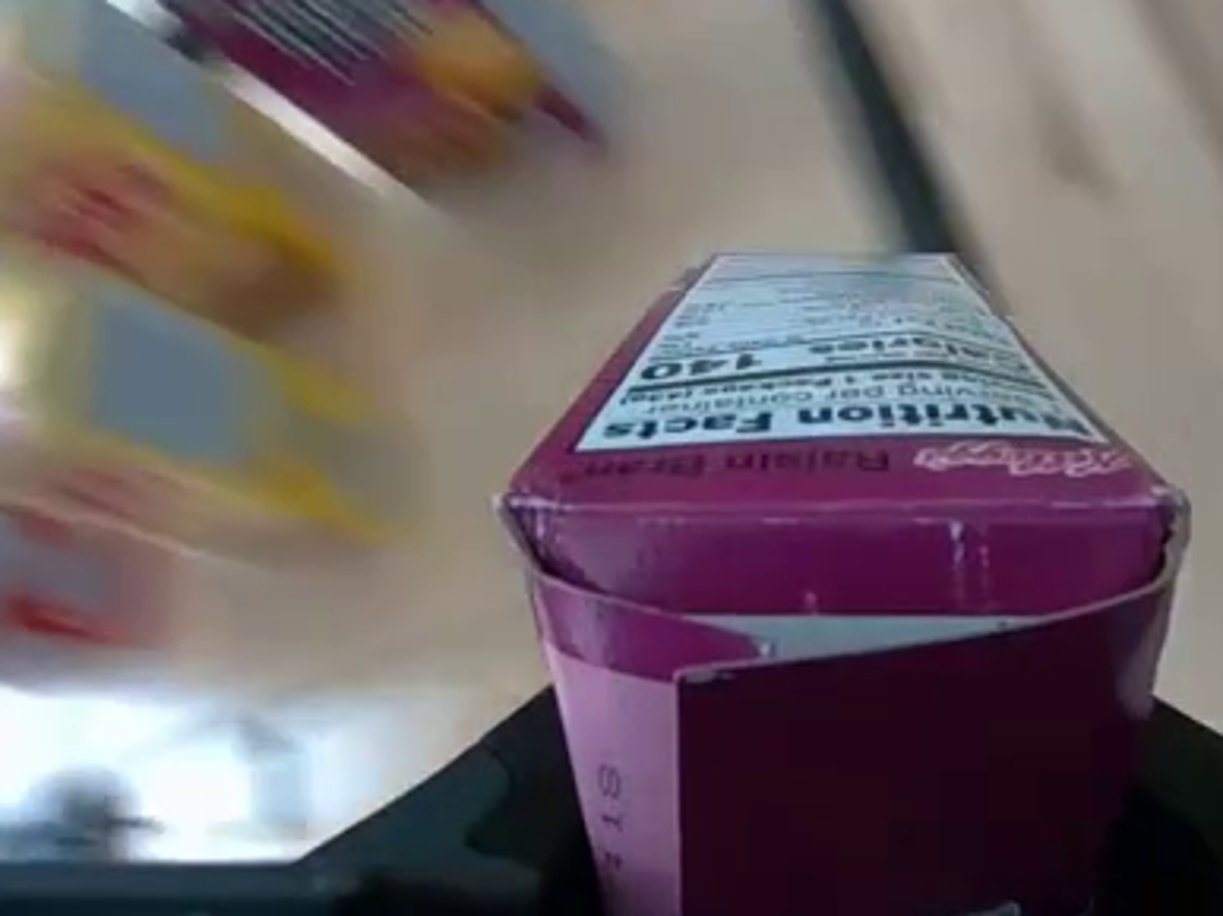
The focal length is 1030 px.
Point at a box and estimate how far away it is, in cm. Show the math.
Location: (851, 538)
Endpoints: (545, 650), (1158, 650)
Apparent span = 1158 - 545 = 613 px
Physical span ≈ 3.5 cm
Distance from the camera = focal length * physical span / apparent span = 1030 * 3.5 / 613 = 5.9 cm
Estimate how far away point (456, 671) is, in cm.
30.3
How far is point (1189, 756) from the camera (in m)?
0.074
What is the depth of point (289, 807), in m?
0.316
